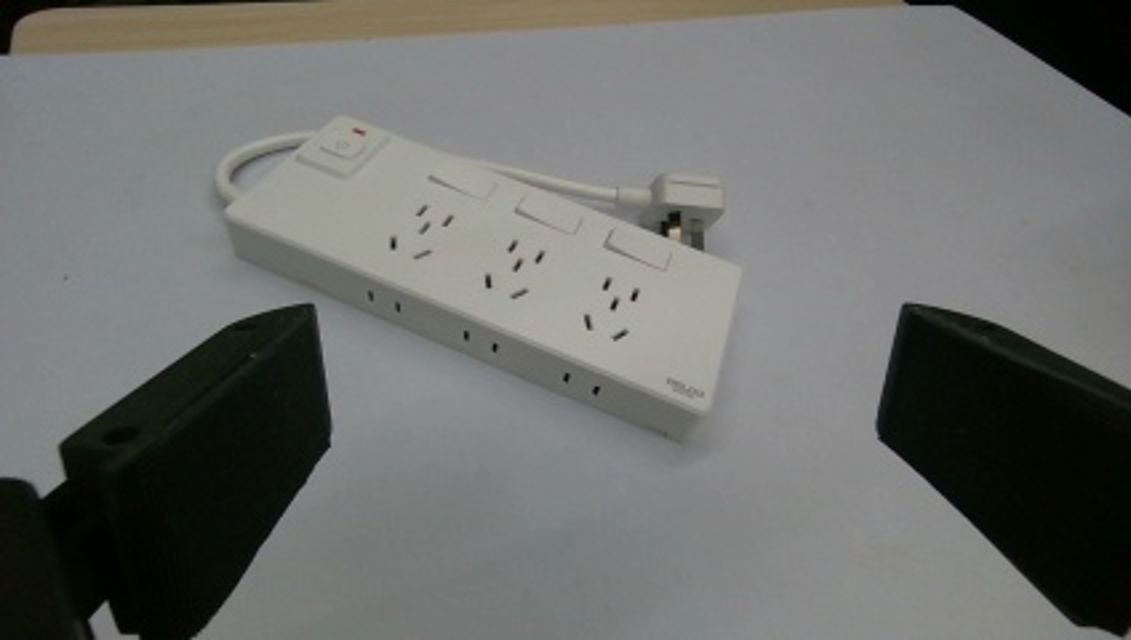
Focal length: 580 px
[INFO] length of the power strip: 21 centimeters.
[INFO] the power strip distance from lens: 24 centimeters.
